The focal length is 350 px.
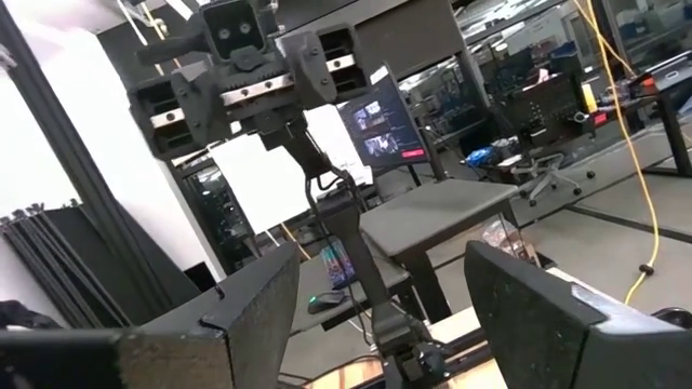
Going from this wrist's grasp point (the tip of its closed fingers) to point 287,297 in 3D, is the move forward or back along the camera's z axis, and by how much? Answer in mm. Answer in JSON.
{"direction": "back", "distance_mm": 19}

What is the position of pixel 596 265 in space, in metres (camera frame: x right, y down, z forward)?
(1.539, 0.447, 2.208)

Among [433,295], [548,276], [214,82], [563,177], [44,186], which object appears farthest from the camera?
[563,177]

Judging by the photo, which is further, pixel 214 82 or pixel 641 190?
pixel 641 190

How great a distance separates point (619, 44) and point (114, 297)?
509.0cm

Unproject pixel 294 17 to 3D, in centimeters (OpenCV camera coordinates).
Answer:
(-58.0, -173.5, 341.7)

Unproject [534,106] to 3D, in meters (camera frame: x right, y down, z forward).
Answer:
(1.121, -0.549, 2.164)

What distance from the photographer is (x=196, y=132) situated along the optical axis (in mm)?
256

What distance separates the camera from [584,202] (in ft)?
10.006

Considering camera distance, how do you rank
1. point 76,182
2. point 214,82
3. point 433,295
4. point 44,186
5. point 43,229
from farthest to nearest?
point 44,186, point 43,229, point 433,295, point 76,182, point 214,82

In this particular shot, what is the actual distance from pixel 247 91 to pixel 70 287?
2906mm

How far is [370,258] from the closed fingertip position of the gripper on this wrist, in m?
0.533

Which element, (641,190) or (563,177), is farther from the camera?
(563,177)

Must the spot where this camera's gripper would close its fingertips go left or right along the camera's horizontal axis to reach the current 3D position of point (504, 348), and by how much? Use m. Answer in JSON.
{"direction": "right", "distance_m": 0.025}

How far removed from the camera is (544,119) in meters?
2.185

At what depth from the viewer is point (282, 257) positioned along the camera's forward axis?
0.091 metres

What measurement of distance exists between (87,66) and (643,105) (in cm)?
457.6

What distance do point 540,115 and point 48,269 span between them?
3.420 meters

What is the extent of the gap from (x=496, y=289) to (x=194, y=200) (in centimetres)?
390.7

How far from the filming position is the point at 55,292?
94.42 inches

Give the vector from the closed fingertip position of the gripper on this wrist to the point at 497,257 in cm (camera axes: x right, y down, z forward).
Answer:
(2.7, -0.2, -1.8)

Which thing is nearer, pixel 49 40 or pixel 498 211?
pixel 498 211

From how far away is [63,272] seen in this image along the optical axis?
237.1cm

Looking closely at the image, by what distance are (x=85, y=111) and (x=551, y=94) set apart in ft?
12.758

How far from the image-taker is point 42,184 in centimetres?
280.0

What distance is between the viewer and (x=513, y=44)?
11.877ft

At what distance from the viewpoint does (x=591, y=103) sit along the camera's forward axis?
2253mm
